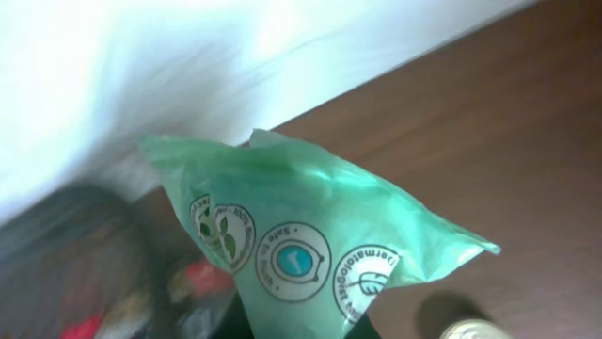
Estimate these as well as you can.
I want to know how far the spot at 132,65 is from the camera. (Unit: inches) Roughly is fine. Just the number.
12

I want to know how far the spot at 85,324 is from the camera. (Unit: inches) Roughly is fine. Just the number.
17

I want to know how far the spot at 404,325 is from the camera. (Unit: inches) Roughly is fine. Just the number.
14

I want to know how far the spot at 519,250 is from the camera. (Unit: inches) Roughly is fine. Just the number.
13

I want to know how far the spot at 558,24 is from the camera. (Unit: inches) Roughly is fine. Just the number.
15

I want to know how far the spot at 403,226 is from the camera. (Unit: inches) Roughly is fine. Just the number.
3

